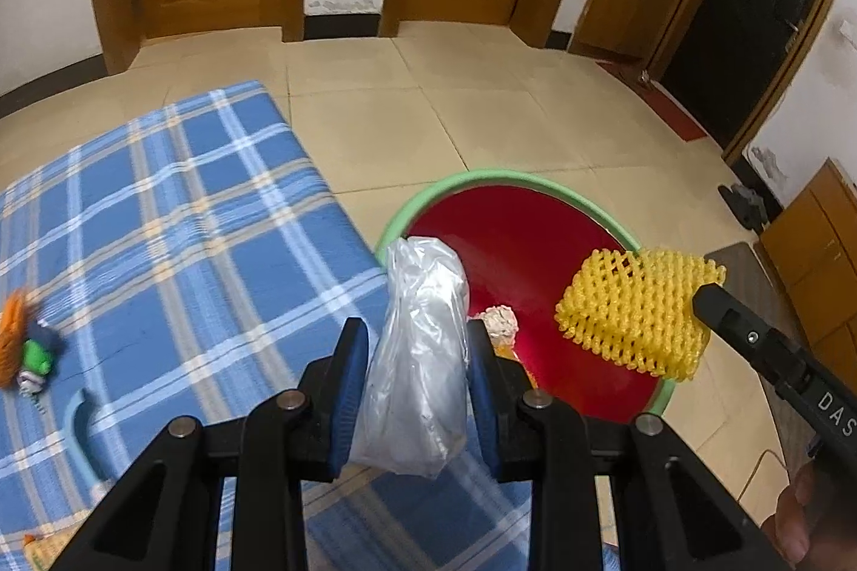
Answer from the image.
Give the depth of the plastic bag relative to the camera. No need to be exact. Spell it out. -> four inches
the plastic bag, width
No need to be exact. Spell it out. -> one inch
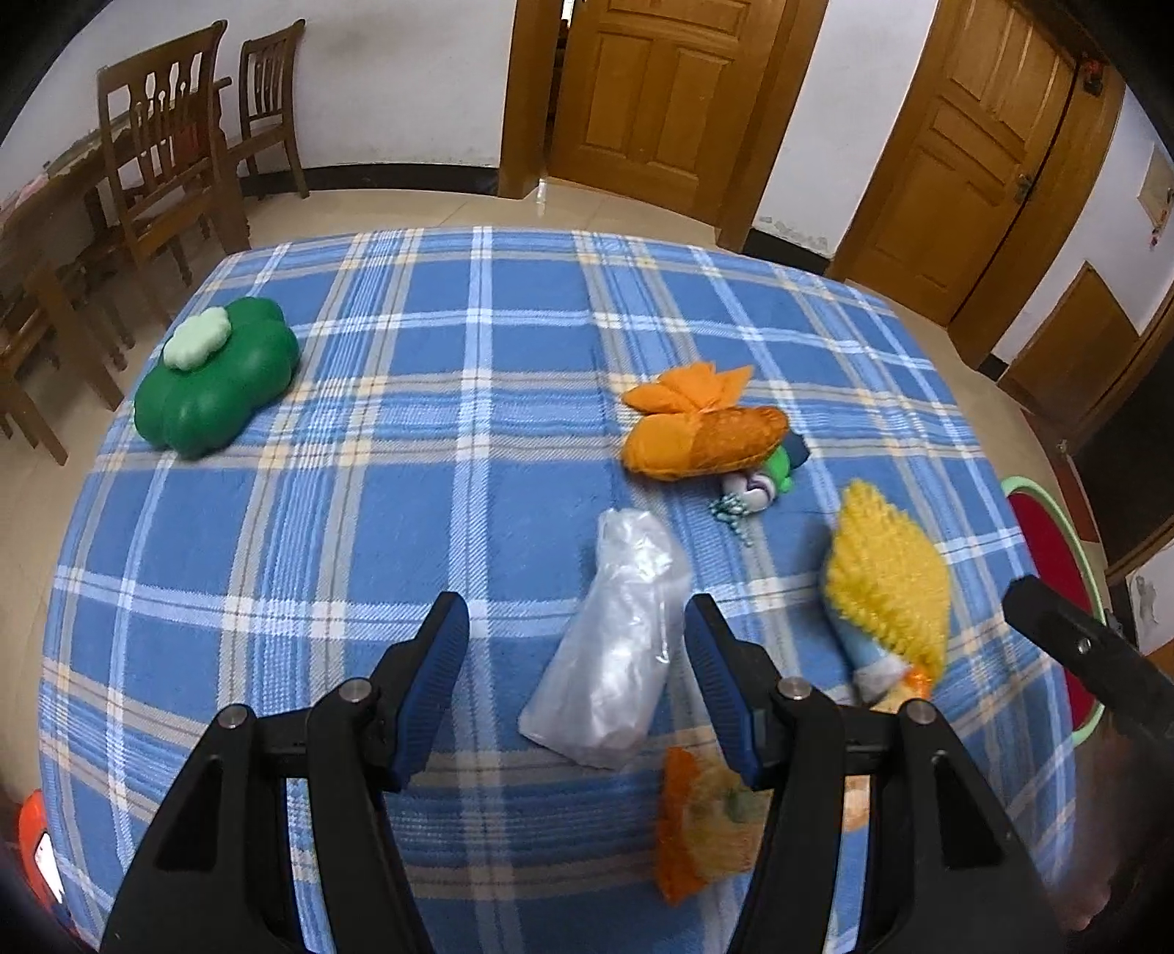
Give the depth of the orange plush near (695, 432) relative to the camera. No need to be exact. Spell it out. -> six inches
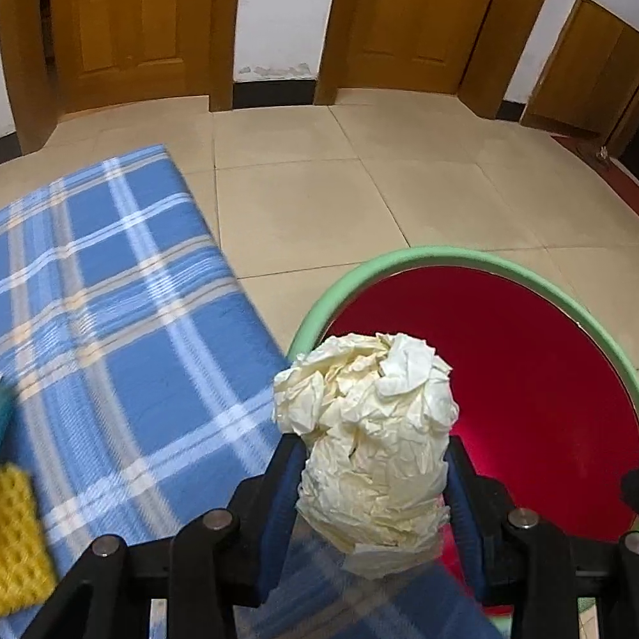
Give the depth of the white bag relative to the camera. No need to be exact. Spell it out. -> four inches
